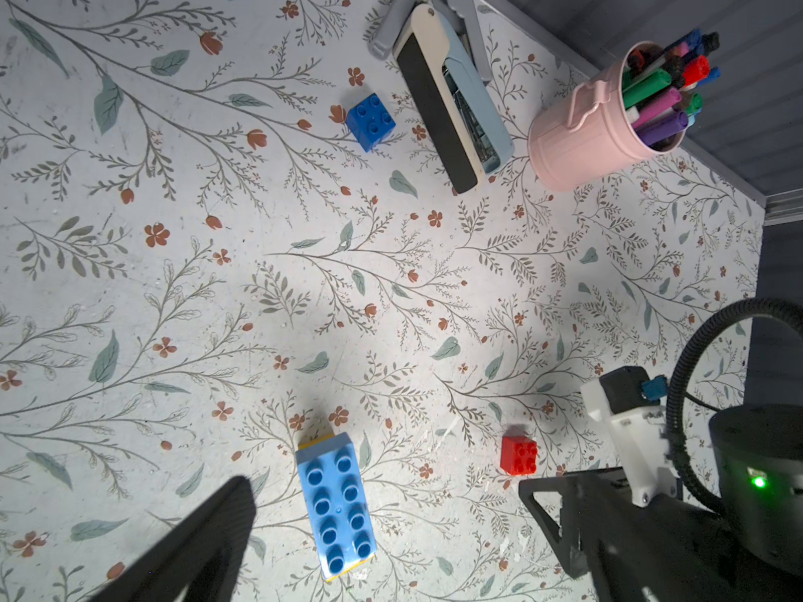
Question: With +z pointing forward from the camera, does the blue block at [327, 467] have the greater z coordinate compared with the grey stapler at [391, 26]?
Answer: no

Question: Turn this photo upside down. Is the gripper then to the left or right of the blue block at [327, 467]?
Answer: left

